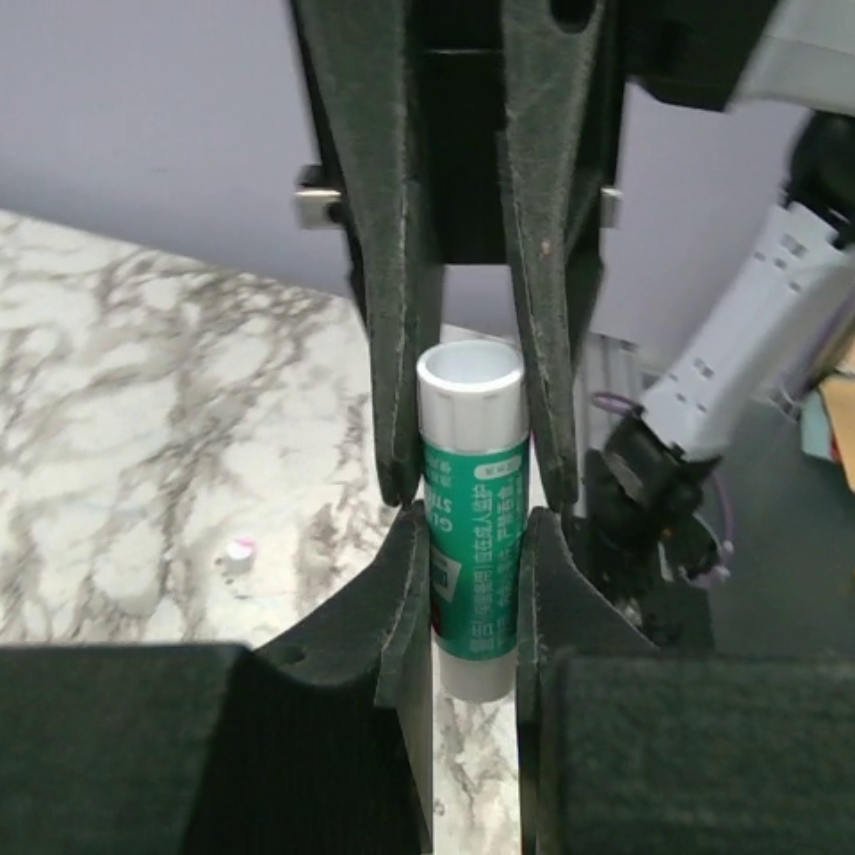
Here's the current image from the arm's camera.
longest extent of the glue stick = 7 centimeters
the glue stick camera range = 11 centimeters
